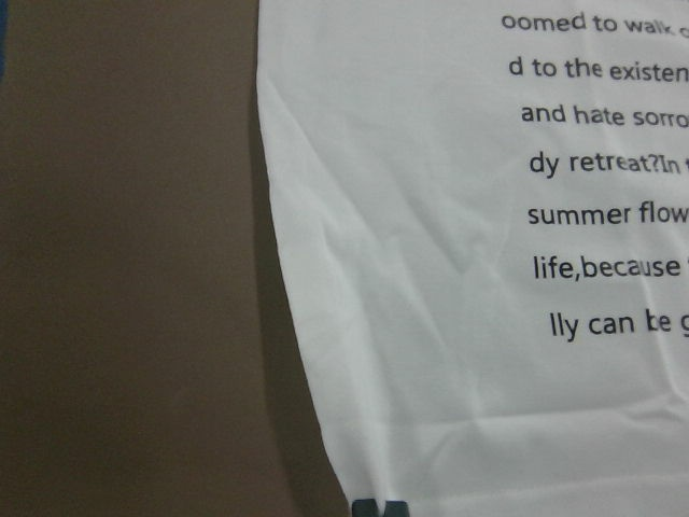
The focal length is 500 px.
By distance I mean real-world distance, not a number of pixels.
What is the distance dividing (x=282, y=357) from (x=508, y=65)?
157 millimetres

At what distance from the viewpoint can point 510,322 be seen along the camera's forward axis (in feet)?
0.63

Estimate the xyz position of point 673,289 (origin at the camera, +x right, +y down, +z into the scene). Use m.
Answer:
(0.134, 0.011, 0.204)

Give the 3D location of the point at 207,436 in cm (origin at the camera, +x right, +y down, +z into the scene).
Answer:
(-4.7, 6.0, 17.1)

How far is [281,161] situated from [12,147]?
3.87 inches

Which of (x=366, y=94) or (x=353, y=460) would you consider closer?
(x=353, y=460)

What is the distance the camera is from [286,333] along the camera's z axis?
7.17 inches

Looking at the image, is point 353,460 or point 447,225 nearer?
point 353,460

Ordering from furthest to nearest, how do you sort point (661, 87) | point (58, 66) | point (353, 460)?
point (661, 87)
point (58, 66)
point (353, 460)

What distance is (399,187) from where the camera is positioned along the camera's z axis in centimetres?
19.9

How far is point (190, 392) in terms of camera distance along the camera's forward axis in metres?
0.17

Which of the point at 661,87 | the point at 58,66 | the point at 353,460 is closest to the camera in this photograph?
the point at 353,460

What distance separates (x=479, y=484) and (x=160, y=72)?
7.73 inches

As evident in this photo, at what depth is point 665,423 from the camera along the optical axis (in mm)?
190

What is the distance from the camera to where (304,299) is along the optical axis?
184 millimetres

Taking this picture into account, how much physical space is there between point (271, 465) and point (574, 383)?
0.12 meters

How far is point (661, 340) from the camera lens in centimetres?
19.8

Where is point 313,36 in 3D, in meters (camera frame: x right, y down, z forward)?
(-0.013, -0.094, 0.208)

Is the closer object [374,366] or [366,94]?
[374,366]

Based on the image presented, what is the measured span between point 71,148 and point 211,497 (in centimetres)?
13.5

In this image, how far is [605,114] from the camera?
0.22 m

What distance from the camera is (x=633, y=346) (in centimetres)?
19.6
